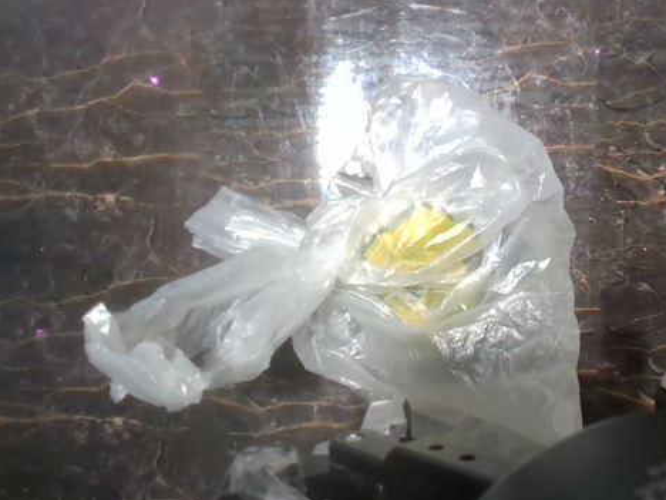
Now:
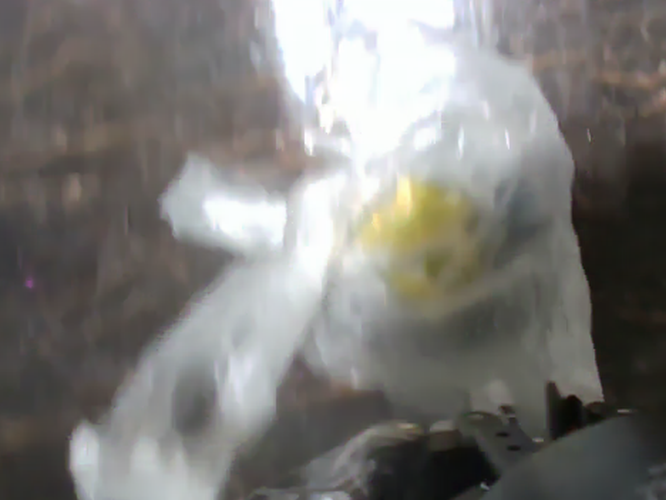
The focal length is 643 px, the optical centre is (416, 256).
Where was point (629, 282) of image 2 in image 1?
hidden
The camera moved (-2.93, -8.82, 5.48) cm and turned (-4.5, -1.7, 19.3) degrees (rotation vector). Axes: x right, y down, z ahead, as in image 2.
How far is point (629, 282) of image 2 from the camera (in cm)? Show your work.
In image 1: hidden, so can't triangulate
Estimated depth ≈ 36.2 cm
